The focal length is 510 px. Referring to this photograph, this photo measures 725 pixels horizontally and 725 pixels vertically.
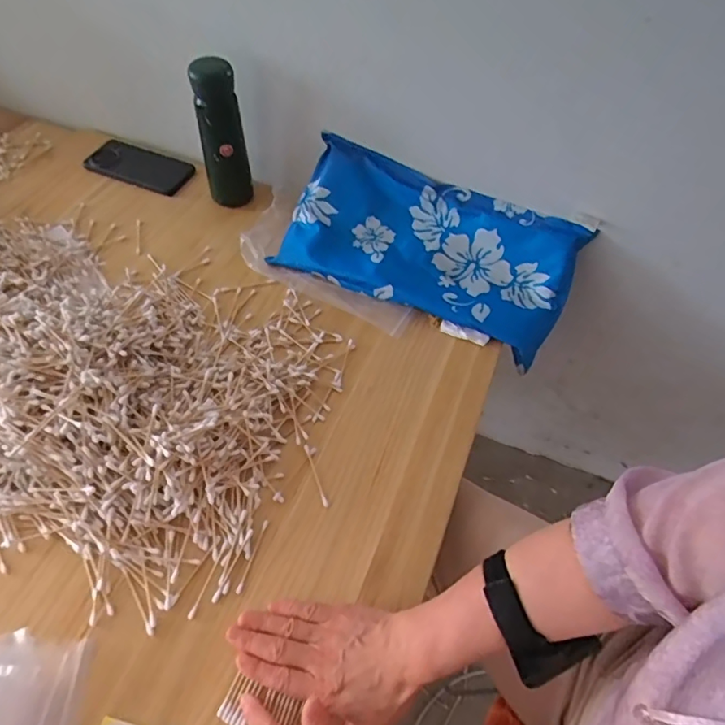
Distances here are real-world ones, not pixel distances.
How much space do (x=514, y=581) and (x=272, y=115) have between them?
24.54 inches

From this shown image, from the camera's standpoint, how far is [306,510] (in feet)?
1.635

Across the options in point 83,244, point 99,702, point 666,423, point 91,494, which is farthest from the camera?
point 666,423

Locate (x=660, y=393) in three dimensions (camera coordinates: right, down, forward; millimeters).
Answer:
(420, 44, 716)

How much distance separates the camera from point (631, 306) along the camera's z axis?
2.021ft

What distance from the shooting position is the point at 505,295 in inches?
23.79

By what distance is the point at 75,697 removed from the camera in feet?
1.322

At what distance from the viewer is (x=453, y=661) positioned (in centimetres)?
38.0

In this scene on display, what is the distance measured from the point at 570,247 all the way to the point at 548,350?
0.199 meters

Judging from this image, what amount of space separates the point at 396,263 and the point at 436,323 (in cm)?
9.2

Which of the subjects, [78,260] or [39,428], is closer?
[39,428]

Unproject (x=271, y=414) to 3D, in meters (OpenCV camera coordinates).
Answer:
(-0.097, 0.056, 0.540)

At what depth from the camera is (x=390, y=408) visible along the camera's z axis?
22.16 inches

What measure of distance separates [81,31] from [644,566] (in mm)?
933

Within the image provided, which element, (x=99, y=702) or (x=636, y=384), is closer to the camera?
(x=99, y=702)

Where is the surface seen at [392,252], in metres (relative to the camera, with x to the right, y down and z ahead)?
(0.038, -0.138, 0.638)

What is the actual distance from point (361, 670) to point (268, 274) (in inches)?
17.71

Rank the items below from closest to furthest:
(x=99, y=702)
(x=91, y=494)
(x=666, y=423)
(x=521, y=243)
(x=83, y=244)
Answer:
(x=99, y=702)
(x=91, y=494)
(x=521, y=243)
(x=83, y=244)
(x=666, y=423)

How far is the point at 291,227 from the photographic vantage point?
0.666 metres

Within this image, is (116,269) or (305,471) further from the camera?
(116,269)

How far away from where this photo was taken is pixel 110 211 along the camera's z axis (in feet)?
2.295

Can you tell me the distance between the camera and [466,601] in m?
0.380

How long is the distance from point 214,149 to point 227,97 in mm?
66
